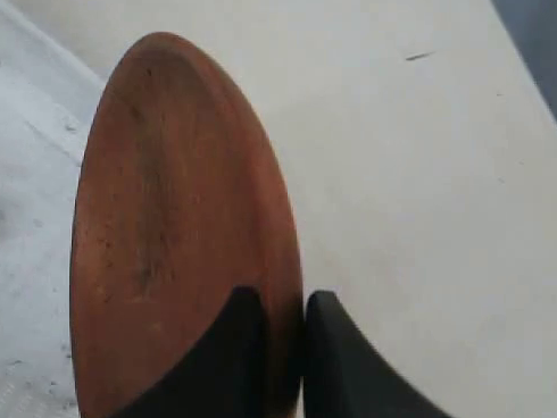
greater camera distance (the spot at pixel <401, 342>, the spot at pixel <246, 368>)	The spot at pixel <401, 342>
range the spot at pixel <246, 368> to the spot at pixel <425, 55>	343 mm
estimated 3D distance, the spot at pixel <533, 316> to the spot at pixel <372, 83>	193 mm
